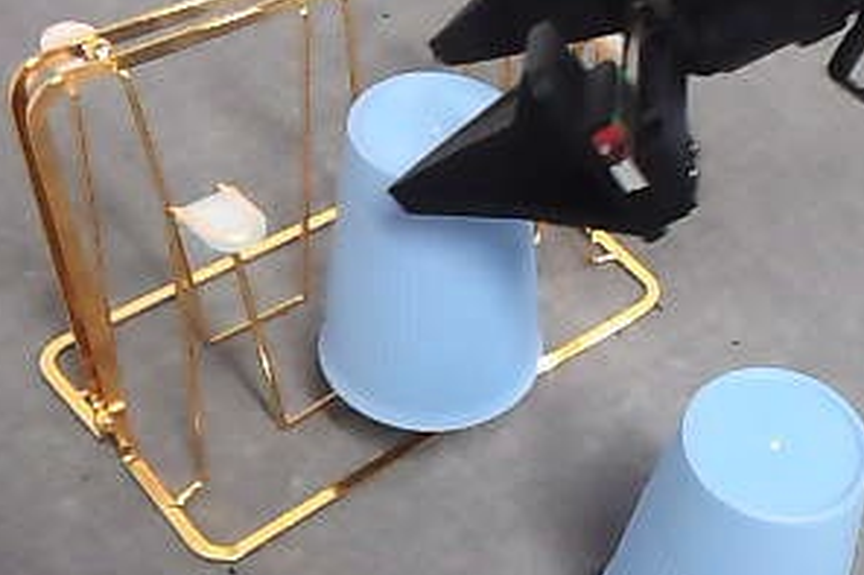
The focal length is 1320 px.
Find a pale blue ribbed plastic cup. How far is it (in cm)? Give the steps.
Pixel: (430, 252)
Edge pixels: (430, 71), (430, 430)
Size in pixels = 430 - 71 = 359 px
Real size ≈ 12.7 cm
Distance = focal length × real size / size in pixels = 1320 × 12.7 / 359 = 46.7 cm
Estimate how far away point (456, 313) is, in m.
0.446
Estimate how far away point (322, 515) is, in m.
0.501
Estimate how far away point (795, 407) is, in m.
0.392
